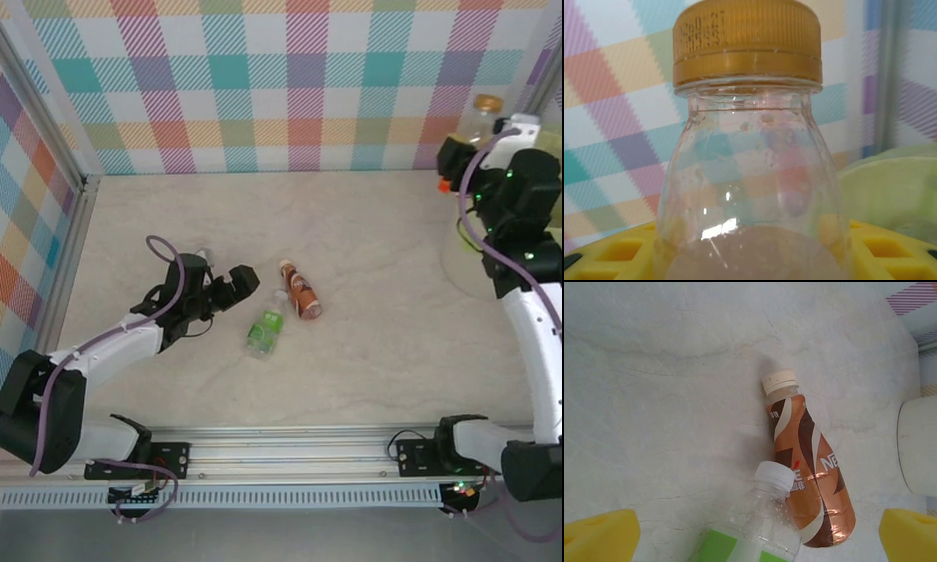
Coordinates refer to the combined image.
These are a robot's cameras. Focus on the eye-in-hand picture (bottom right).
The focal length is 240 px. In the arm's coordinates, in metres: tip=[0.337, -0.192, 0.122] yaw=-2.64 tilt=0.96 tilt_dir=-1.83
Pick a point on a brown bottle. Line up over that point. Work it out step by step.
Brown bottle: at (810, 473)
Spot straight below the gripper: (653, 501)
Offset right in the picture ≈ 0.111 m
Offset up in the picture ≈ 0.018 m
Picture right, in the arm's axes = (cos(yaw), sin(yaw)) = (cos(-2.64), sin(-2.64)) = (-0.877, -0.481)
Picture up, in the arm's axes = (-sin(yaw), cos(yaw)) = (0.481, -0.877)
Move = offset right × picture right + offset up × picture up = 0.111 × (-0.877, -0.481) + 0.018 × (0.481, -0.877) = (-0.089, -0.069) m
Goal = tip + move = (0.337, -0.192) + (-0.089, -0.069) = (0.248, -0.261) m
Length of the move = √((-0.089)² + (-0.069)²) = 0.113 m
Lined up to begin with (within 0.02 m)? 0.113 ≥ 0.02, so no
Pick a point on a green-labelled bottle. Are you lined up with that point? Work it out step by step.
Green-labelled bottle: at (749, 547)
Spot straight below the gripper: (653, 501)
Offset right in the picture ≈ 0.042 m
Offset up in the picture ≈ -0.028 m
Picture right, in the arm's axes = (cos(yaw), sin(yaw)) = (cos(-2.64), sin(-2.64)) = (-0.877, -0.481)
Picture up, in the arm's axes = (-sin(yaw), cos(yaw)) = (0.481, -0.877)
Move = offset right × picture right + offset up × picture up = 0.042 × (-0.877, -0.481) + (-0.028) × (0.481, -0.877) = (-0.050, 0.004) m
Goal = tip + move = (0.337, -0.192) + (-0.050, 0.004) = (0.287, -0.188) m
Length of the move = √((-0.050)² + 0.004²) = 0.050 m
Lined up (within 0.02 m)? 0.050 ≥ 0.02, so no
